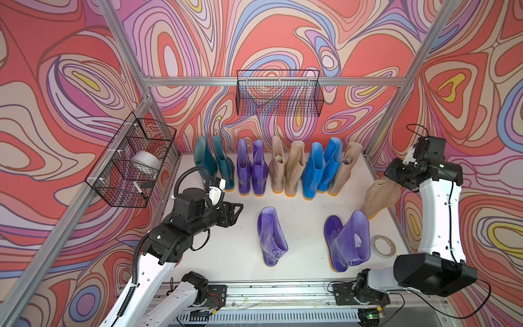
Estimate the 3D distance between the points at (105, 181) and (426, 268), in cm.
90.1
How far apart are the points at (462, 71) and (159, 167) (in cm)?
109.7
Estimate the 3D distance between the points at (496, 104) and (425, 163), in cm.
32.6
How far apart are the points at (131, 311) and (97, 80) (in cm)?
71.5
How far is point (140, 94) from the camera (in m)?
0.923
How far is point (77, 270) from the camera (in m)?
0.596
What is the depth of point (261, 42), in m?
0.828
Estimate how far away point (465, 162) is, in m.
0.660
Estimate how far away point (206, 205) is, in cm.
60.9
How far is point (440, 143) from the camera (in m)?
0.528
